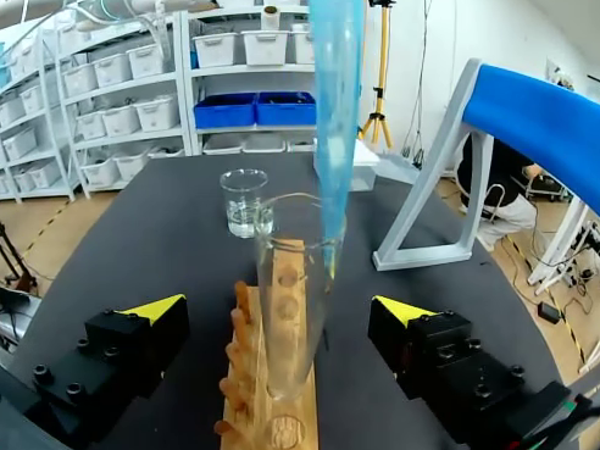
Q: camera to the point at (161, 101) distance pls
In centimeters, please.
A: Approximately 144.1 cm.
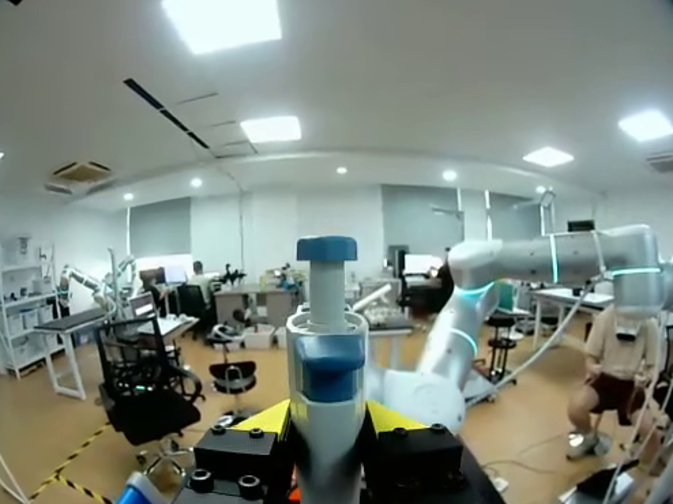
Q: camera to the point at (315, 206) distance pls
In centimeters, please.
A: Approximately 530.6 cm.
